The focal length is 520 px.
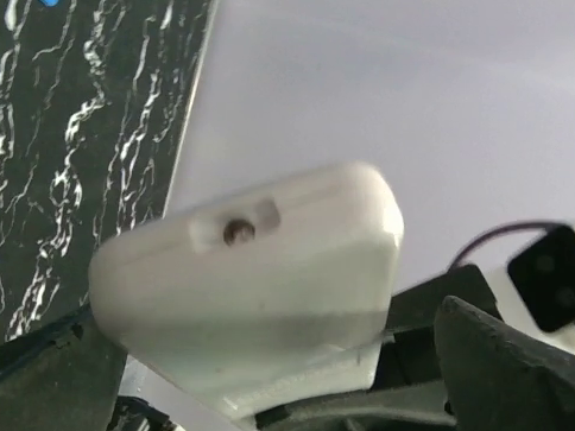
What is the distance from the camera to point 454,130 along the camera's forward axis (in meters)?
0.716

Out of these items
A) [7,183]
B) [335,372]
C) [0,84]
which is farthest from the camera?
[7,183]

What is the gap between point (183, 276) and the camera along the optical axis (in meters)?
0.082

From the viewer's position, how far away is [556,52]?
682 mm

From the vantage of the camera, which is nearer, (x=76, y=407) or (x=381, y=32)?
(x=76, y=407)

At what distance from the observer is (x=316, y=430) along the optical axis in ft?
0.589

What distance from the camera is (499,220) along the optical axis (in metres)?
0.705

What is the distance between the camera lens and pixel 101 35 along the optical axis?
49.8 centimetres

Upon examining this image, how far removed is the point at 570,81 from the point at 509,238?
22.0 centimetres

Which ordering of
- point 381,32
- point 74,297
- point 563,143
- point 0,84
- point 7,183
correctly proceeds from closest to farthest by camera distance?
point 0,84 → point 7,183 → point 74,297 → point 563,143 → point 381,32

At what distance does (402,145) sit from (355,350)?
63.5cm

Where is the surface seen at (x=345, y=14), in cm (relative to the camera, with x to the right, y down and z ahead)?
(8.3, -28.6, 74.7)

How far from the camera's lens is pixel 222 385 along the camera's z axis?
0.395 ft

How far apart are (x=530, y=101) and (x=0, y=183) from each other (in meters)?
0.634

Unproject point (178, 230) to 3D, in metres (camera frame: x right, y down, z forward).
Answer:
(-0.017, 0.003, 0.081)

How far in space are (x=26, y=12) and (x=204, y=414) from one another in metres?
0.656

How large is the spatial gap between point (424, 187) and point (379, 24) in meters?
0.238

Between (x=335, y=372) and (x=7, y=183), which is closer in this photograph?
(x=335, y=372)

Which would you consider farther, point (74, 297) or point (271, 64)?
point (271, 64)

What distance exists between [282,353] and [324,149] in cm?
66.3

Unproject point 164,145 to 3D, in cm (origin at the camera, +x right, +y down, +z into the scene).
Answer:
(-16.4, -9.3, 69.3)

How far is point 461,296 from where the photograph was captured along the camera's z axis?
21.8cm

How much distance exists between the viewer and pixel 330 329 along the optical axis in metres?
0.111
